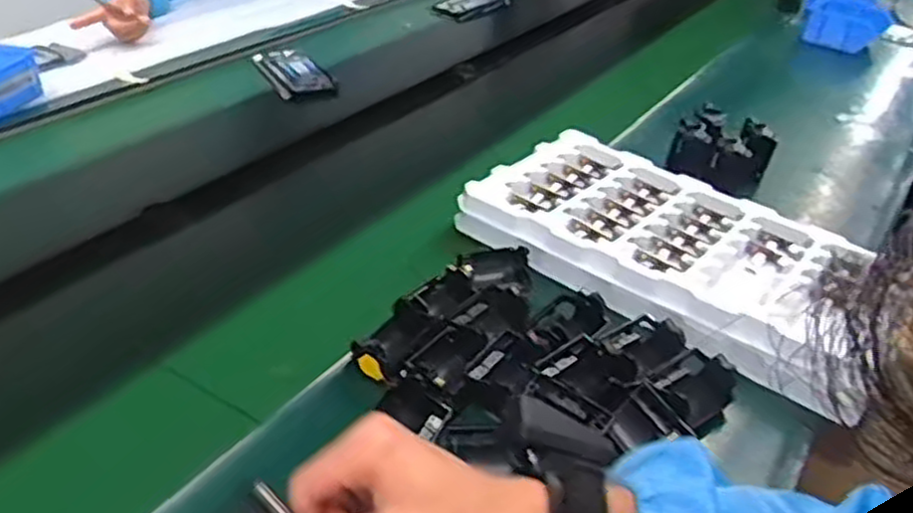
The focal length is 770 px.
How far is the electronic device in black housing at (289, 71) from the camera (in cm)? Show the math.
Edge pixels: (252, 57), (336, 89)
True size ≈ 14.7 cm
Apparent size = √((336 - 252)² + (89 - 57)²) = 90 px
Distance from the camera = focal length × true size / apparent size = 770 × 14.7 / 90 = 125.8 cm
